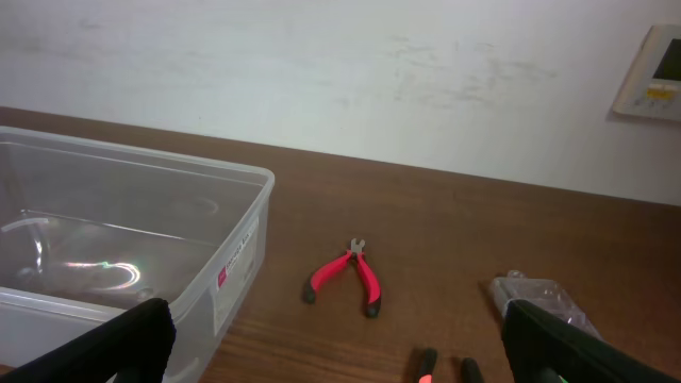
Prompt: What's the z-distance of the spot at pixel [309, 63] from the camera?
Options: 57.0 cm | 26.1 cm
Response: 57.0 cm

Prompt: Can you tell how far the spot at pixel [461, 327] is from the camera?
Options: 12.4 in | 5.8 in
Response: 12.4 in

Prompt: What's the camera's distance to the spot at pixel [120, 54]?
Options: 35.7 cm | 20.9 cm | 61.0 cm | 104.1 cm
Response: 61.0 cm

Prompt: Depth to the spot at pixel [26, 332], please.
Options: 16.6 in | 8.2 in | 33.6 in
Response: 8.2 in

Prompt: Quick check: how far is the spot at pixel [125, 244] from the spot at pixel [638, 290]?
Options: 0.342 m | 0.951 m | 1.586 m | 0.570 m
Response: 0.570 m

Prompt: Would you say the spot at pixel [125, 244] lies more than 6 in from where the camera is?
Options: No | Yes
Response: Yes

